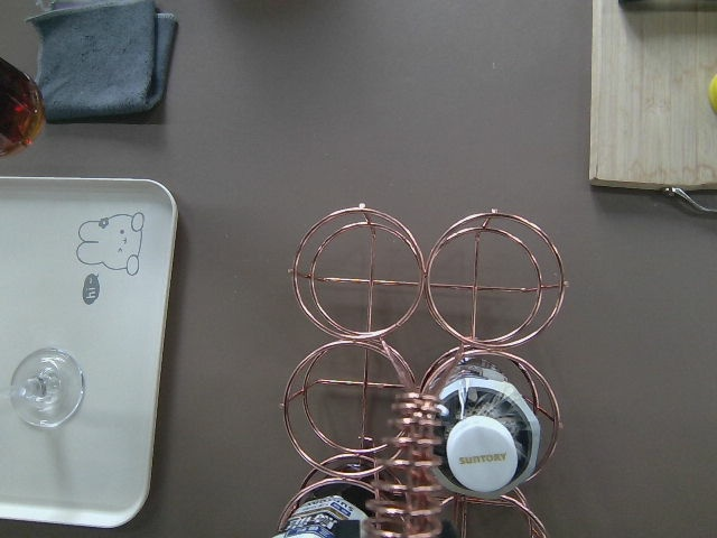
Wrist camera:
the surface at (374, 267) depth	465 millimeters.
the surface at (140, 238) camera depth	486 millimeters.
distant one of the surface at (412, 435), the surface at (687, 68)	The surface at (687, 68).
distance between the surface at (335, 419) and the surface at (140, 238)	246 millimeters.
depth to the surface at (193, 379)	463 millimeters.
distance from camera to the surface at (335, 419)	447 millimeters.
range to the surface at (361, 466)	426 millimeters.
